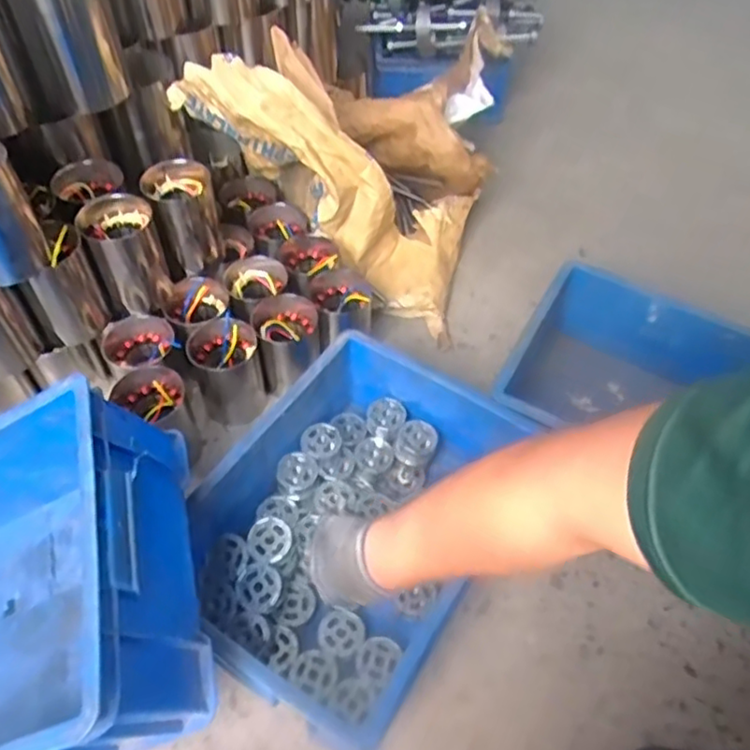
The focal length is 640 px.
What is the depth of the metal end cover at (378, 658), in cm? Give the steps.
Edges: (387, 637), (365, 679)
True size ≈ 5.2 cm
Apparent size = √((387 − 365)² + (679 − 637)²) = 47 px
Distance = focal length × true size / apparent size = 640 × 5.2 / 47 = 70.8 cm
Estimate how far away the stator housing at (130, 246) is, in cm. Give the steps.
Edges: (108, 194), (143, 314)
True size ≈ 16.8 cm
Apparent size = √((143 − 108)² + (314 − 194)²) = 125 px
Distance = focal length × true size / apparent size = 640 × 16.8 / 125 = 86.0 cm
